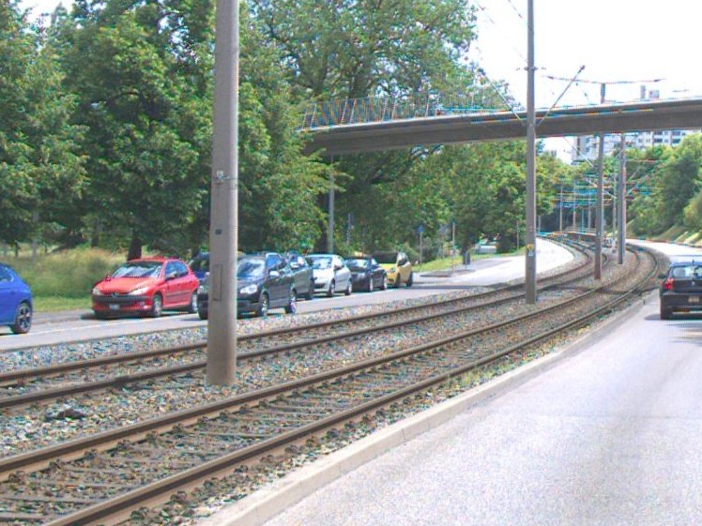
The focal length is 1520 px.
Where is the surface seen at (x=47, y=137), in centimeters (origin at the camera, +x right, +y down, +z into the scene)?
(-762, -304, 3926)

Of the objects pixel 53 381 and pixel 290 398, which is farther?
pixel 53 381

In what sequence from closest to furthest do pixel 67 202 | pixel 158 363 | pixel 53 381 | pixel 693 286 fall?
1. pixel 53 381
2. pixel 158 363
3. pixel 693 286
4. pixel 67 202

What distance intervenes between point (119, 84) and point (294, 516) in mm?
40337

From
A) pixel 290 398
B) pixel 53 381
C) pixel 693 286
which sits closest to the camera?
pixel 290 398

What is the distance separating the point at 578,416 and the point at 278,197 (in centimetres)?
4395

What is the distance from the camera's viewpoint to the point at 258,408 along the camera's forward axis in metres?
16.6

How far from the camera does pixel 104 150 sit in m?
45.8

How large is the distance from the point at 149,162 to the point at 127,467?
112ft

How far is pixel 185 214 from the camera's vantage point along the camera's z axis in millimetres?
46687

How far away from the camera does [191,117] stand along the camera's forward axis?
47.7 m

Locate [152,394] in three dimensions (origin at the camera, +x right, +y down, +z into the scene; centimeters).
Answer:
(-226, 144, 1774)

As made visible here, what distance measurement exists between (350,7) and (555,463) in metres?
63.5

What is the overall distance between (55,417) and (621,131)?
51.9 m

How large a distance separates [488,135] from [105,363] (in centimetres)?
4633

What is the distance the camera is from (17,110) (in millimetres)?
37811

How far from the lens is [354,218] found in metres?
68.8

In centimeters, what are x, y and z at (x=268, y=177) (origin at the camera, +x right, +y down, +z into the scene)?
(-314, -312, 5884)

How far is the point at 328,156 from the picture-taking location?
71851mm

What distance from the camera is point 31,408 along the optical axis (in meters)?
16.3

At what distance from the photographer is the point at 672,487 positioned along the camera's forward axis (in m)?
9.88

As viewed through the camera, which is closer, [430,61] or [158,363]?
[158,363]

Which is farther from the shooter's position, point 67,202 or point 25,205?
point 67,202
